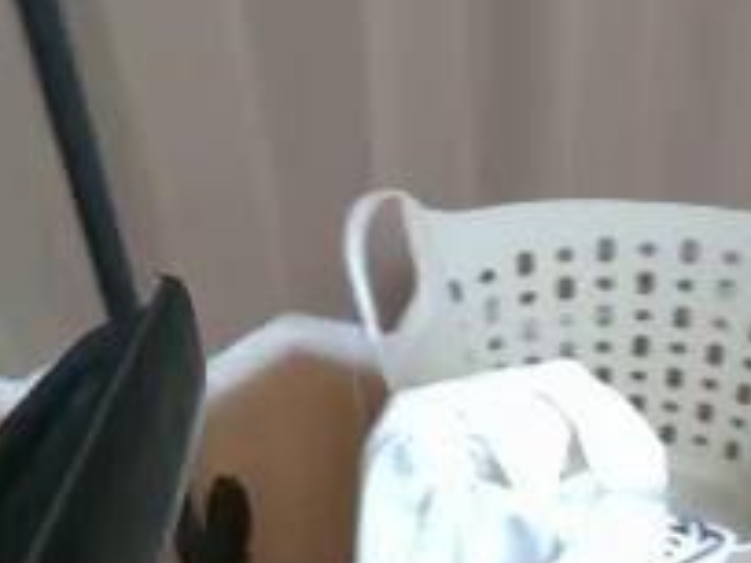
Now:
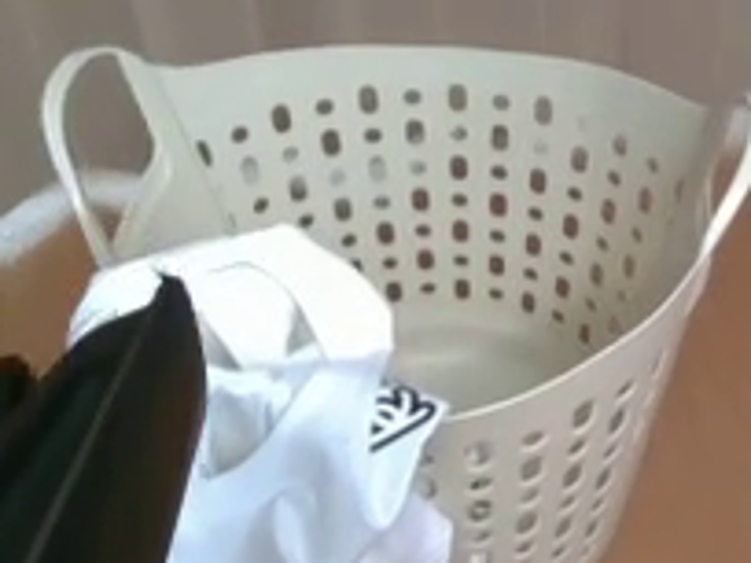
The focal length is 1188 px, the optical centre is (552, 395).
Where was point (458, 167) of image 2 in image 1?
[681, 317]
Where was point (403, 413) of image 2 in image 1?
[691, 541]
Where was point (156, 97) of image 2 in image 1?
[425, 238]
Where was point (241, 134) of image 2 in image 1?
[488, 276]
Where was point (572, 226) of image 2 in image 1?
out of view
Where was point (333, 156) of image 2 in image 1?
[565, 301]
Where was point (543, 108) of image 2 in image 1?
out of view
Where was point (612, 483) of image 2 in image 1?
out of view
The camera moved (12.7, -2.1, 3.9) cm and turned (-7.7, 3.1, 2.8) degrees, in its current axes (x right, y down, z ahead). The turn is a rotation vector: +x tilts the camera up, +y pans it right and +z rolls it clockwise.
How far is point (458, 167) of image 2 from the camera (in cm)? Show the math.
Match in image 1: (681, 317)
Lens distortion: small
With the camera's turn undone = (681, 317) rotated by (7.7, -3.1, -2.8) degrees = (610, 150)
Shift in x = 610 - 458 = 152 px
Pixels from centre = 610 - 552 = 58 px
Depth = (focal length * move right - pixels from centre * move ahead) / shift = (1188 * 12.7 - 58 * 3.9) / 152 = (15087.6 - 226.2) / 152 = 14861.4 / 152 = 97.8 cm
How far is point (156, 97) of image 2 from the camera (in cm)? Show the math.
Match in image 1: (425, 238)
Lens distortion: small
With the camera's turn undone = (425, 238) rotated by (7.7, -3.1, -2.8) degrees = (343, 78)
Shift in x = 343 - 156 = 187 px
Pixels from centre = 343 - 552 = -209 px
Depth = (focal length * move right - pixels from centre * move ahead) / shift = (1188 * 12.7 - (-209) * 3.9) / 187 = (15087.6 - (-815.1)) / 187 = 15902.7 / 187 = 85.0 cm
